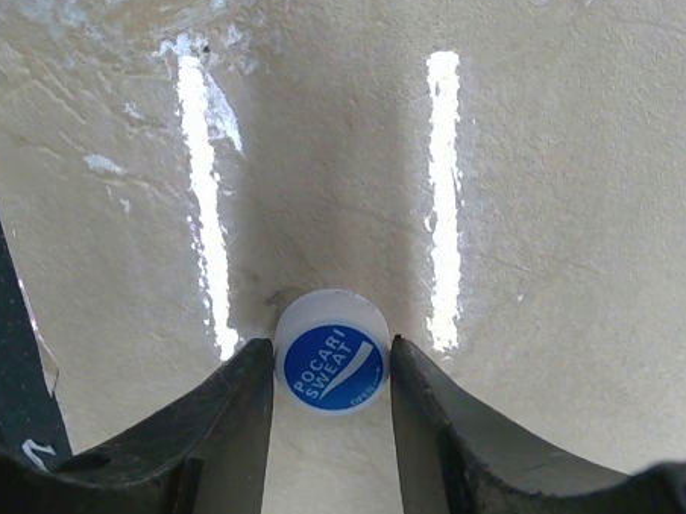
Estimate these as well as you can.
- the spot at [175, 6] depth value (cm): 13
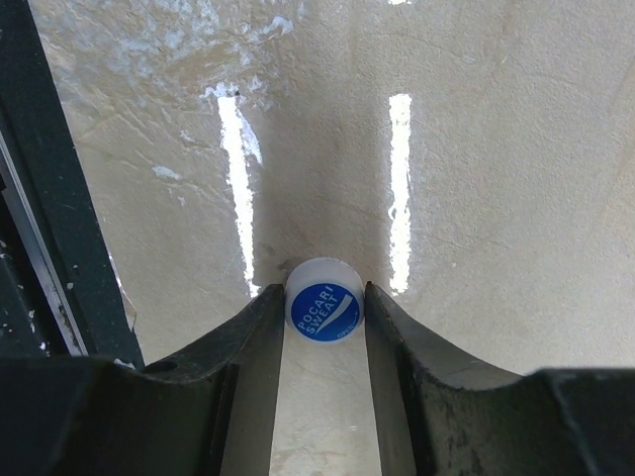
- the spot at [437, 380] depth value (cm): 6
